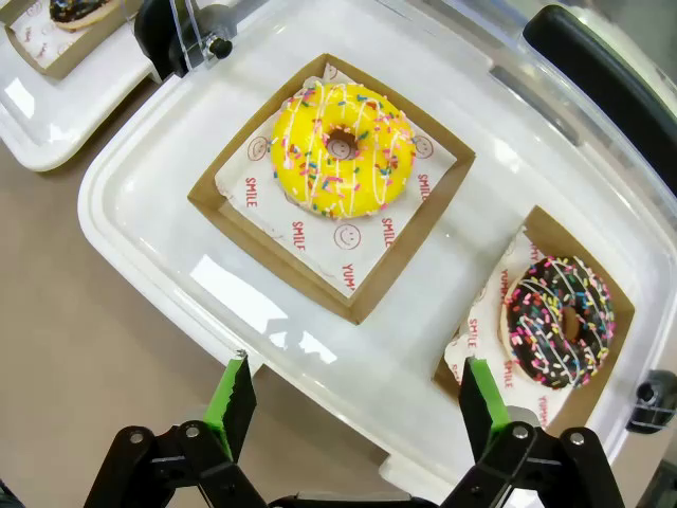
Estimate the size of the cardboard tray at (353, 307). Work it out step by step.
Actual size ≈ 13.6 cm
Opposite edges: (251, 119), (419, 245)
Size in the image = √((419 - 251)² + (245 - 119)²) = 210 px
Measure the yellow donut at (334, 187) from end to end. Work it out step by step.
Actual size ≈ 9.2 cm
Opposite edges: (271, 146), (414, 154)
Size in the image = √((414 - 271)² + (154 - 146)²) = 143 px
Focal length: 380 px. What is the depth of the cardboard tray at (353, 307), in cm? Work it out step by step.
Depth = focal length · actual size / size in the image = 380 · 13.6 / 210 = 24.6 cm
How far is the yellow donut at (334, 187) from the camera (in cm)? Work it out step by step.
Depth = focal length · actual size / size in the image = 380 · 9.2 / 143 = 24.4 cm
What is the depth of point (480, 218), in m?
0.27
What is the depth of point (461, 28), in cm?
26.5
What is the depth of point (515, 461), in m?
0.08
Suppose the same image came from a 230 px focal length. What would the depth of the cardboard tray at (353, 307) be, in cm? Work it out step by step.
Depth = focal length · actual size / size in the image = 230 · 13.6 / 210 = 14.9 cm
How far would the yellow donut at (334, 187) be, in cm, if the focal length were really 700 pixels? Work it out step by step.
Depth = focal length · actual size / size in the image = 700 · 9.2 / 143 = 45.0 cm
